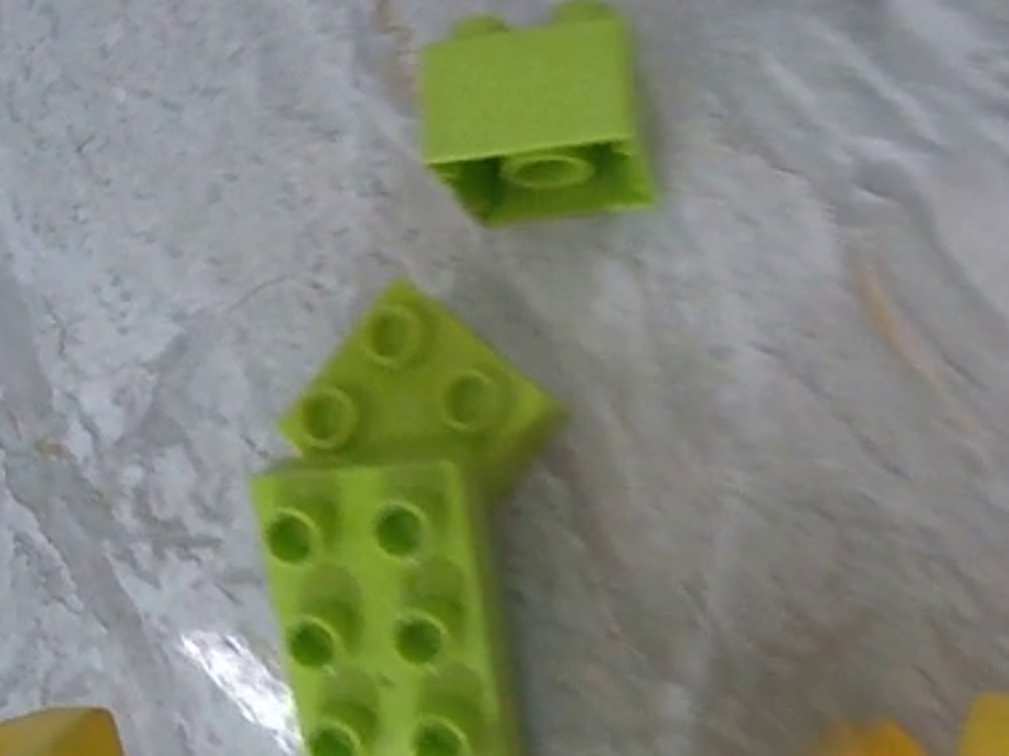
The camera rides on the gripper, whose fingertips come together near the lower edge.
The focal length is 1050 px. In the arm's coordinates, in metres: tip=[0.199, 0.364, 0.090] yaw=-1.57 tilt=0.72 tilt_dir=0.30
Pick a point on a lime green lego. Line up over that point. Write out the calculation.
Lime green lego: at (535, 134)
Where the gripper would land: (656, 690)
Offset right in the picture ≈ -0.009 m
Offset up in the picture ≈ 0.078 m
Picture right, in the arm's axes = (cos(yaw), sin(yaw)) = (cos(-1.57), sin(-1.57)) = (0.001, -1.000)
Picture up, in the arm's axes = (-sin(yaw), cos(yaw)) = (1.000, 0.001)
Move = offset right × picture right + offset up × picture up = -0.009 × (0.001, -1.000) + 0.078 × (1.000, 0.001) = (0.078, 0.009) m
Target = tip + move = (0.199, 0.364) + (0.078, 0.009) = (0.277, 0.373) m
Length of the move = √(0.078² + 0.009²) = 0.079 m
Already lined up (within 0.02 m)? 0.079 ≥ 0.02, so no
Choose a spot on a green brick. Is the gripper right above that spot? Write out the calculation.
Green brick: at (409, 383)
Where the gripper would land: (656, 690)
Offset right in the picture ≈ -0.033 m
Offset up in the picture ≈ 0.046 m
Picture right, in the arm's axes = (cos(yaw), sin(yaw)) = (cos(-1.57), sin(-1.57)) = (0.001, -1.000)
Picture up, in the arm's axes = (-sin(yaw), cos(yaw)) = (1.000, 0.001)
Move = offset right × picture right + offset up × picture up = -0.033 × (0.001, -1.000) + 0.046 × (1.000, 0.001) = (0.046, 0.033) m
Target = tip + move = (0.199, 0.364) + (0.046, 0.033) = (0.245, 0.397) m
Length of the move = √(0.046² + 0.033²) = 0.057 m
Lined up (within 0.02 m)? 0.057 ≥ 0.02, so no
